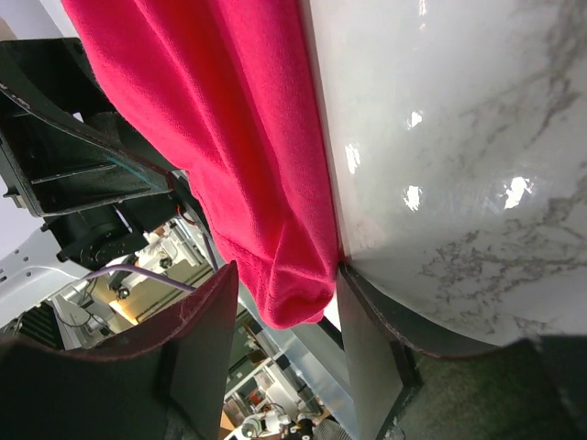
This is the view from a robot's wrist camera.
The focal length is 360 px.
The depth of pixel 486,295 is 8.4 cm.
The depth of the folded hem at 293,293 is 16.2 cm.
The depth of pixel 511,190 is 6.1 cm.
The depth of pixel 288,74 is 8.9 cm.
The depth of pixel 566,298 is 6.5 cm.
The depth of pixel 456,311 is 9.9 cm.
